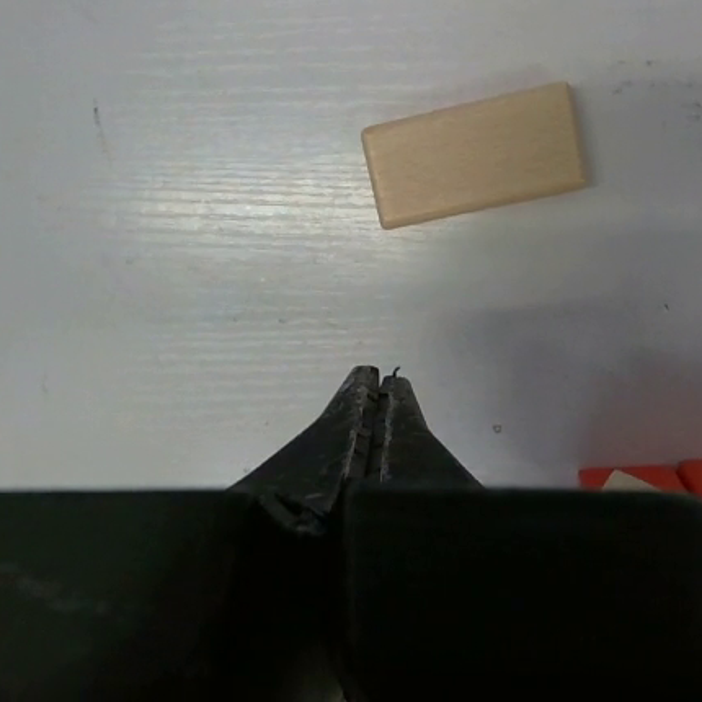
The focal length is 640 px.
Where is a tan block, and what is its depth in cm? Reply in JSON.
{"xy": [498, 151], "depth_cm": 17.7}
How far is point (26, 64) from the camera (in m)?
0.204
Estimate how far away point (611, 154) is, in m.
0.188
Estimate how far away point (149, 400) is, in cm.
22.2
